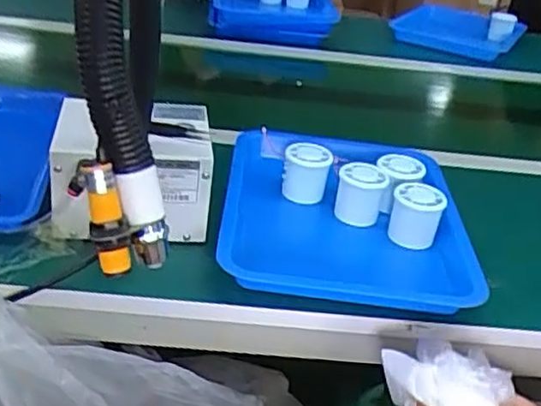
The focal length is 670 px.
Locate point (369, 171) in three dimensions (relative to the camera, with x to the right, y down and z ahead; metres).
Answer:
(0.111, -0.035, 0.763)

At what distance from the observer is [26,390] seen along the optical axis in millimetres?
614

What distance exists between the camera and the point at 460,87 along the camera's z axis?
1352 mm

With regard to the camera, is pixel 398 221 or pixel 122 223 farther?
pixel 398 221

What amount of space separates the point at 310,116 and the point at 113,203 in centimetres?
77.8

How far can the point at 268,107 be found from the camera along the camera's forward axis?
116.1 cm

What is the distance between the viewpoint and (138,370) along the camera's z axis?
607mm

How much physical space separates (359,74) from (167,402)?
79.4 centimetres

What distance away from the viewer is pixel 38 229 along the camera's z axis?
0.66 metres

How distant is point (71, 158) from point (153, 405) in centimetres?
24.5

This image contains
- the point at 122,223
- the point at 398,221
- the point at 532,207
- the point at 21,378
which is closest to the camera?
the point at 122,223

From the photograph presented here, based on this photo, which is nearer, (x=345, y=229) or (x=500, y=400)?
(x=500, y=400)

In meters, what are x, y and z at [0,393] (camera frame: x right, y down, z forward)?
(-0.237, 0.167, 0.581)

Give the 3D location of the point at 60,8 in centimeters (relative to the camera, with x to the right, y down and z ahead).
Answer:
(-33.4, -30.9, 105.7)

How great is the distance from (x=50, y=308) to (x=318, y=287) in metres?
0.25

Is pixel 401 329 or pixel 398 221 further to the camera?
pixel 398 221

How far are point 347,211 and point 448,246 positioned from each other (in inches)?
4.57

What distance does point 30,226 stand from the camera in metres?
0.66

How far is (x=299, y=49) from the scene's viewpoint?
126.4 cm

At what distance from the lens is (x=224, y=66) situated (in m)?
1.34

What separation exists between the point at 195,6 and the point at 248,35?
0.39m

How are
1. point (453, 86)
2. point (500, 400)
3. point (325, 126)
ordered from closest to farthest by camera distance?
point (500, 400) < point (325, 126) < point (453, 86)

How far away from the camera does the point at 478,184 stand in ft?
3.23
